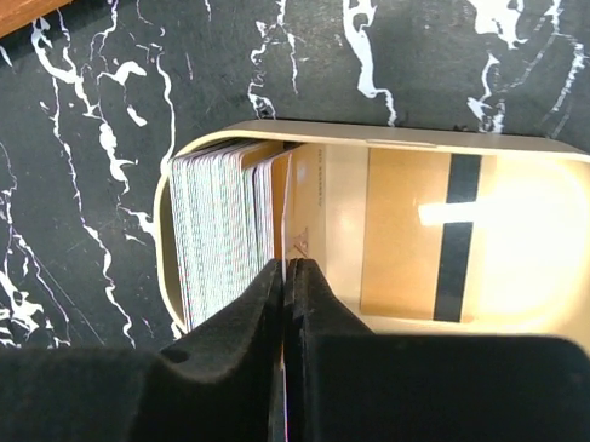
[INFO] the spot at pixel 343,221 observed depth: 0.220m
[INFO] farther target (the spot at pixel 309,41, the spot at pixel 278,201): the spot at pixel 309,41
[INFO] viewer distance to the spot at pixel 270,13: 0.200m
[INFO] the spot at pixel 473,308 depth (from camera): 0.222m
